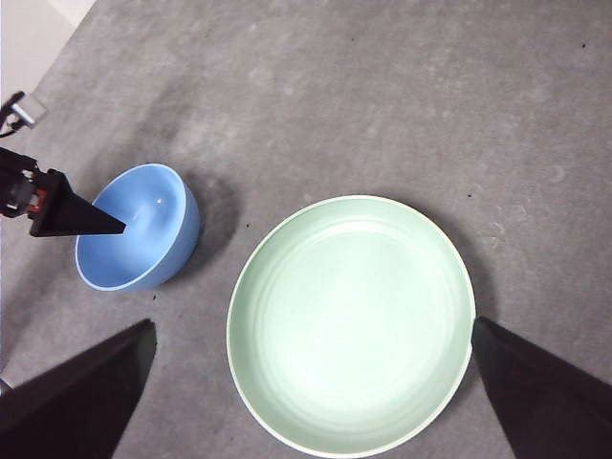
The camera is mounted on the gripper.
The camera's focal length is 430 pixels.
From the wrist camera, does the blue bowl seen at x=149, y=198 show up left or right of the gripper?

left

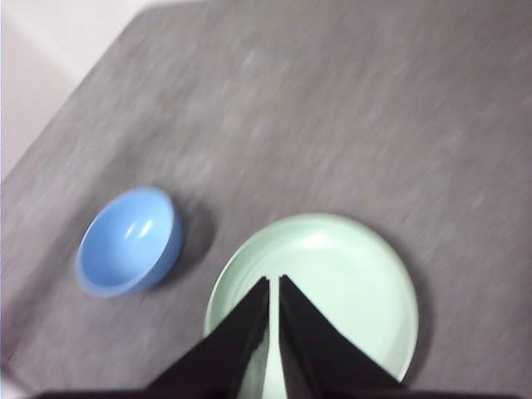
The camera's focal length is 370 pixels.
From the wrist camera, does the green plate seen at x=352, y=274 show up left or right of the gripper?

right

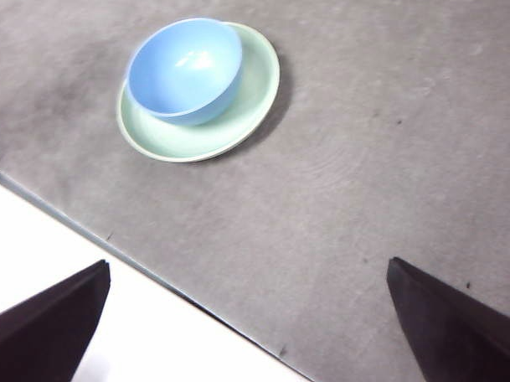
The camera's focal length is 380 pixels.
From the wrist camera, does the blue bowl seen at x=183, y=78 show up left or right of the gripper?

left

